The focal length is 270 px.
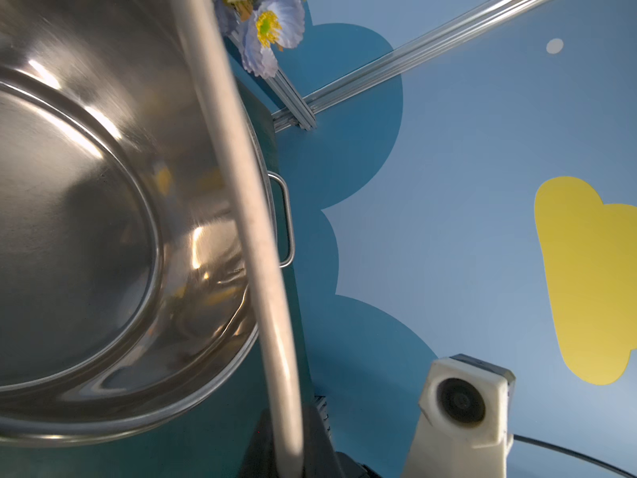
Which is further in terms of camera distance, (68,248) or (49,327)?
(68,248)

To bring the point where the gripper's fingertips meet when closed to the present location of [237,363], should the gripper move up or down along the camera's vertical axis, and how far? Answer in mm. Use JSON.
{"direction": "down", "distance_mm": 26}

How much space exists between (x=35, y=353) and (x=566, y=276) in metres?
0.747

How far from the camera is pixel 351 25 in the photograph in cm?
60.7

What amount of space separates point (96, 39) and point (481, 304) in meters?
0.675

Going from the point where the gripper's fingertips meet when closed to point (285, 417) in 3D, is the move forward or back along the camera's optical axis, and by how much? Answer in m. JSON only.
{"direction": "back", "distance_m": 0.028}

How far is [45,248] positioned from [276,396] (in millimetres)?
270

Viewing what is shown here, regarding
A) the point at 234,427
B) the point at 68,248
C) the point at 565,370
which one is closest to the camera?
the point at 68,248

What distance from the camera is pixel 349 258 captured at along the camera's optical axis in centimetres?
67.6

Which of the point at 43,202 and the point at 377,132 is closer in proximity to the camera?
the point at 43,202

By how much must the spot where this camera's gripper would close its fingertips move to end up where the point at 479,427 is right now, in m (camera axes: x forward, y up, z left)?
(0.038, -0.031, -0.084)

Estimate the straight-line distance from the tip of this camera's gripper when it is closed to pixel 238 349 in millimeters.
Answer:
106

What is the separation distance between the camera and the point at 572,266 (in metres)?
0.519

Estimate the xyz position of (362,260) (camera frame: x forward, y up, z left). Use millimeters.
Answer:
(663, -51, -105)

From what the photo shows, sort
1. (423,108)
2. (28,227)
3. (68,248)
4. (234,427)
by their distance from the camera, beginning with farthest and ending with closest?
(423,108) → (234,427) → (68,248) → (28,227)

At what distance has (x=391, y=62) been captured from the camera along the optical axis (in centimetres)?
64.4

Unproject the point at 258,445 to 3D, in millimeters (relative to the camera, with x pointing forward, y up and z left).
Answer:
(70, -53, 16)

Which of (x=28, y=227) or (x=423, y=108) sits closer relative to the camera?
(x=28, y=227)

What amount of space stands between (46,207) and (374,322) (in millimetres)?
607

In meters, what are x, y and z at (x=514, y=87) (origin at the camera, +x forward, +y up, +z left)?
(0.570, 0.277, -0.379)

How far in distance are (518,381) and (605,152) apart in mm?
409

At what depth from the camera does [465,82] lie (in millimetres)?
603

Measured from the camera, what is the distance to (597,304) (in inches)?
19.82

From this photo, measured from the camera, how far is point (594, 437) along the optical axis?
1.622ft

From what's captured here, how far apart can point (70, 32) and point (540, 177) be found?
2.288 feet

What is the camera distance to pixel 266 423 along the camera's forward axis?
0.079 metres

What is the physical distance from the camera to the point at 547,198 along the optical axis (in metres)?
0.538
